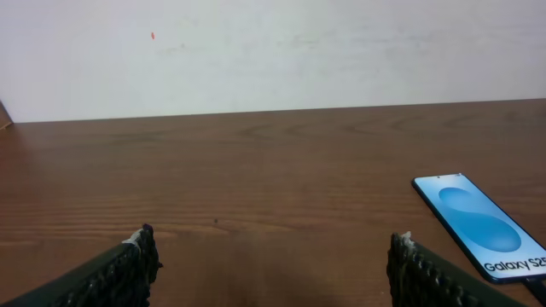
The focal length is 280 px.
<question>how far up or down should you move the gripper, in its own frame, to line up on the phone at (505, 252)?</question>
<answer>0.137 m down</answer>
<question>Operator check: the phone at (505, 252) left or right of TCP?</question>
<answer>right</answer>
